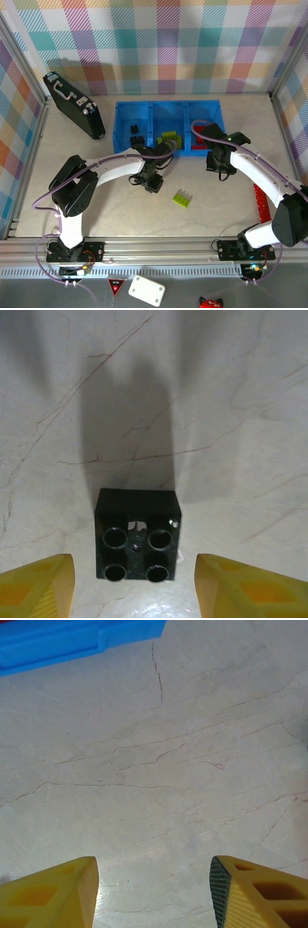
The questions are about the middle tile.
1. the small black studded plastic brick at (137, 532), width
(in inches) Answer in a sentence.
A grasp on the small black studded plastic brick at (137, 532) requires a jaw opening of about 1.2 inches.
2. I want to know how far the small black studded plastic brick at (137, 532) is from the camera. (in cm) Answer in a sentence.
Relative to the camera, the small black studded plastic brick at (137, 532) sits at a depth of 9.5 centimetres.
